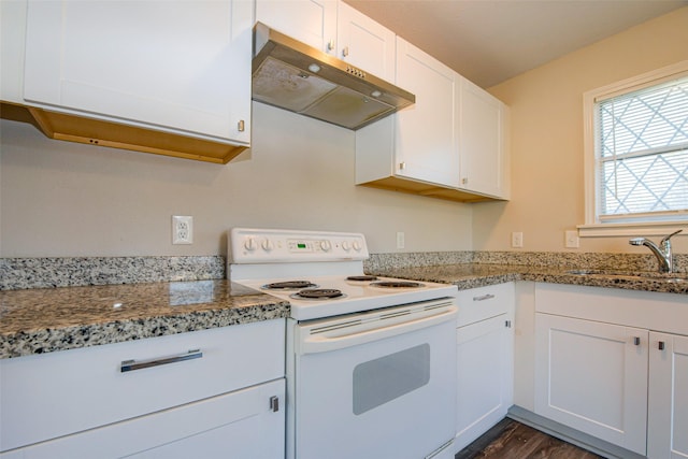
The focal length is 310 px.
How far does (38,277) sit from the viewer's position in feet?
3.43

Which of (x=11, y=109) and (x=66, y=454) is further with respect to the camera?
(x=11, y=109)

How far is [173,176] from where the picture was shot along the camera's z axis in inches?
51.6

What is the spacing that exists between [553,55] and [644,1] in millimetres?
517

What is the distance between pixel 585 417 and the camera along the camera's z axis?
1560 millimetres

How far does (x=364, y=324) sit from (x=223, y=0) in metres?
1.22

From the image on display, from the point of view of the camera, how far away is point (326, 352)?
904mm

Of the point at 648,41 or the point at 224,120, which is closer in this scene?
the point at 224,120

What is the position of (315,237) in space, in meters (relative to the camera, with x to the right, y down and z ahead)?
(-0.14, 0.04, 1.57)

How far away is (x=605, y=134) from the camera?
204 cm

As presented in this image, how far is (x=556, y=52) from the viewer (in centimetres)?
214

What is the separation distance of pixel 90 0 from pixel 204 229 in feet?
2.68

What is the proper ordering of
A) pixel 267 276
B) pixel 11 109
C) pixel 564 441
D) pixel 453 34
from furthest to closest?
1. pixel 453 34
2. pixel 564 441
3. pixel 267 276
4. pixel 11 109

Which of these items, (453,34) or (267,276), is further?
(453,34)

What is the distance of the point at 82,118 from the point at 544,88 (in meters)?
2.71

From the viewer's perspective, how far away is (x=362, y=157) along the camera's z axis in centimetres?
184

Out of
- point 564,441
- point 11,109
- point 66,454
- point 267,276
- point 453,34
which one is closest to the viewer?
point 66,454

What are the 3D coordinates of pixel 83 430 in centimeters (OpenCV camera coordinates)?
(-53, 41, 64)

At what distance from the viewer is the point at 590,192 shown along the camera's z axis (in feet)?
6.67

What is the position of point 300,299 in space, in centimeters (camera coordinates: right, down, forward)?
(-13, 22, 97)

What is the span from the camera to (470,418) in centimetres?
154

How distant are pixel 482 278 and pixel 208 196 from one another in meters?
1.36

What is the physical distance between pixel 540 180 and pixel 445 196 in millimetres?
680
